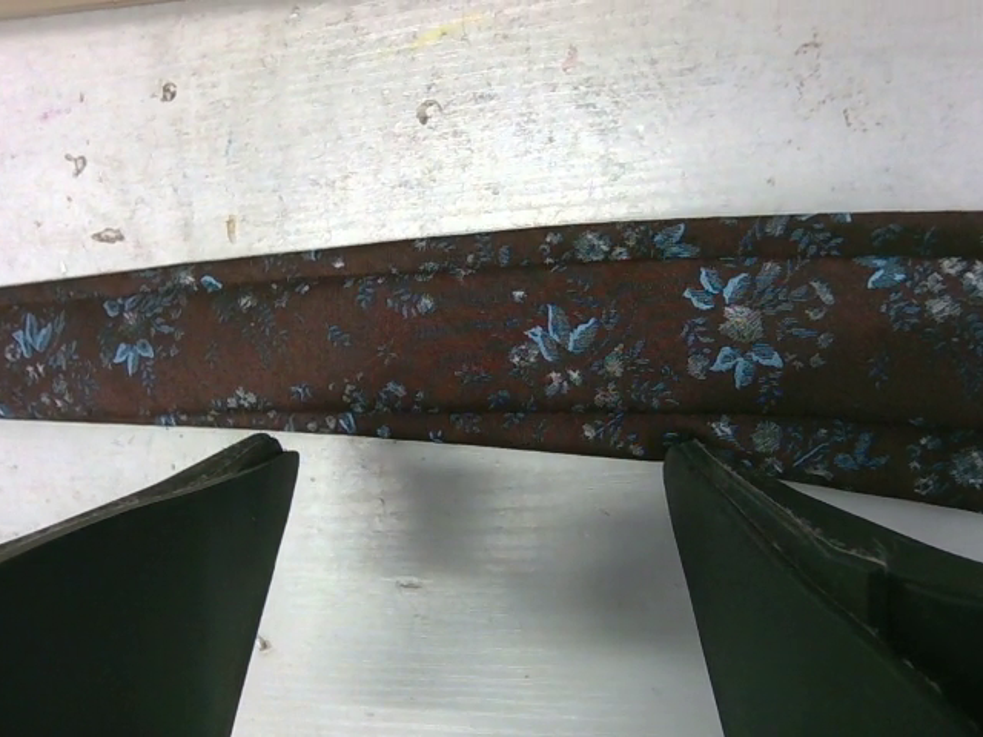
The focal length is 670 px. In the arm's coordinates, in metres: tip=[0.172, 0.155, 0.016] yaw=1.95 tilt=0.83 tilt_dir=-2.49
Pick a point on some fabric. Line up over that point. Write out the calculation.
Fabric: at (899, 353)
Going straight down, the gripper lands at: (494, 436)
Error right in the image ≈ 0.087 m
Error up in the image ≈ 0.023 m
Image right, in the arm's axes = (cos(yaw), sin(yaw)) = (cos(1.95), sin(1.95)) = (-0.370, 0.929)
Image up, in the arm's axes = (-sin(yaw), cos(yaw)) = (-0.929, -0.370)
Move = error right · image right + error up · image up = 0.087 · (-0.370, 0.929) + 0.023 · (-0.929, -0.370) = (-0.054, 0.072) m
Target = tip + move = (0.172, 0.155) + (-0.054, 0.072) = (0.118, 0.227) m
Distance to move = √((-0.054)² + 0.072²) = 0.090 m
Already lined up (within 0.02 m)? 0.090 ≥ 0.02, so no
